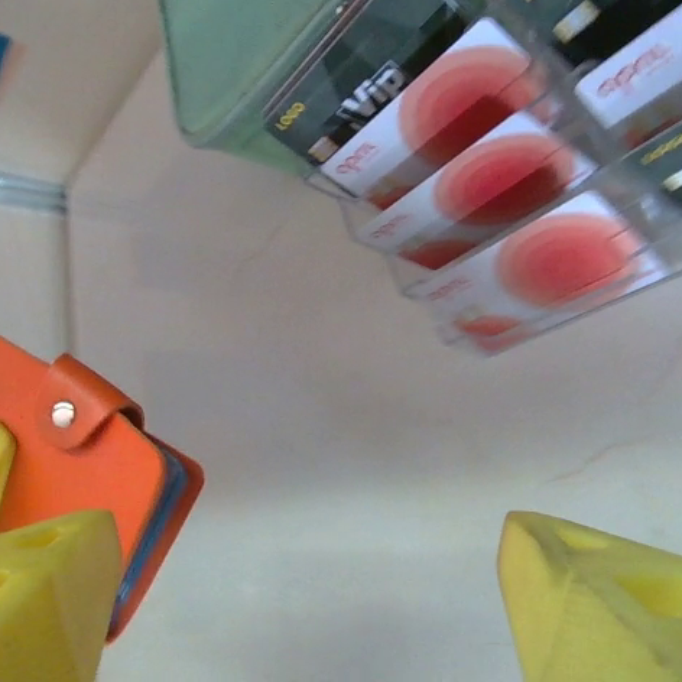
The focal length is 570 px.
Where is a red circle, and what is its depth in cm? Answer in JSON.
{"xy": [568, 256], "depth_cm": 22.2}
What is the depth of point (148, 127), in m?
0.618
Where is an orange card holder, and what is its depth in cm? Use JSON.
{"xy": [87, 457], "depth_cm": 19.1}
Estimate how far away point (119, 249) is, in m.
0.663
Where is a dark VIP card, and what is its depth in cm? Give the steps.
Pixel: (405, 28)
Edge pixels: (339, 25), (401, 90)
Size in pixels = √((401 - 339)² + (90 - 25)²) = 90 px
Actual size ≈ 3.3 cm
Distance = focal length × actual size / size in pixels = 570 × 3.3 / 90 = 20.9 cm
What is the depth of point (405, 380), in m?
0.321
